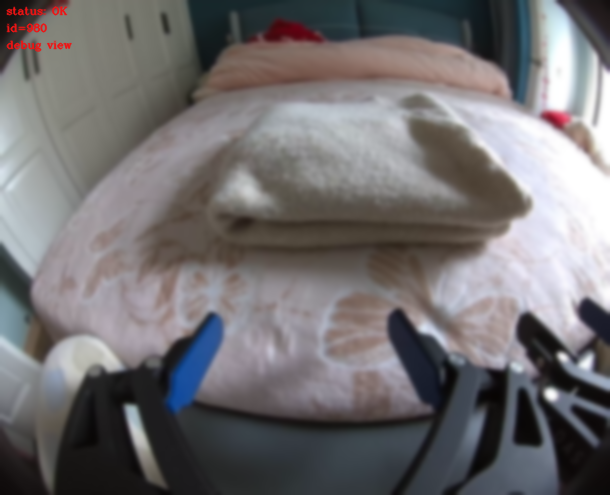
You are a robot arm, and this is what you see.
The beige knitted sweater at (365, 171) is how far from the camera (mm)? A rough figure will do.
Relative to the camera, the beige knitted sweater at (365, 171) sits at a depth of 146 mm.
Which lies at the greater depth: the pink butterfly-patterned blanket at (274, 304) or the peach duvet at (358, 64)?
Comparing how far the pink butterfly-patterned blanket at (274, 304) and the peach duvet at (358, 64) are from the camera, the farther is the peach duvet.
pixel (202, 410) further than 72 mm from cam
Yes.
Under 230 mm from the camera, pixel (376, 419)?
Yes.
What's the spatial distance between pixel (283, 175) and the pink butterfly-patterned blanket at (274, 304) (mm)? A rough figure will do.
Straight-line distance, pixel (283, 175) to the pink butterfly-patterned blanket at (274, 304): 86 mm.
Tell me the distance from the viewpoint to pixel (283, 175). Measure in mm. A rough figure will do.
Measured from the camera, pixel (283, 175) is 154 mm away.
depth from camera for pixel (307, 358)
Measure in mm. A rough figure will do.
In this image, the depth of pixel (307, 358) is roughly 126 mm.
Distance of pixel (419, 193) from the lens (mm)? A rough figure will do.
The distance from the camera to pixel (419, 193) is 134 mm.
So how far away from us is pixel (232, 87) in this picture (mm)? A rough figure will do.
The camera sees pixel (232, 87) at a depth of 793 mm.
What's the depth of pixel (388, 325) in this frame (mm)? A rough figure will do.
The estimated depth of pixel (388, 325) from the camera is 106 mm.
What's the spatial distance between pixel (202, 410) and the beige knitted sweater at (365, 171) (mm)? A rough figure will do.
The real-world distance between pixel (202, 410) and the beige knitted sweater at (365, 171) is approximately 191 mm.
